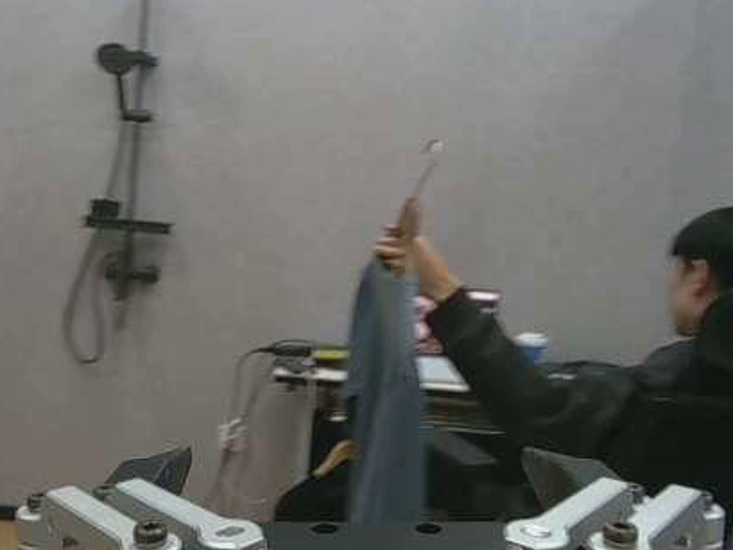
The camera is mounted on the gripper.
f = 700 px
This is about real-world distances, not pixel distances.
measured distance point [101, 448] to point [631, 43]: 2.26 m
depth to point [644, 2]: 2.36 m
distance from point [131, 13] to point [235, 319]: 1.08 m
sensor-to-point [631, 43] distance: 2.36 m
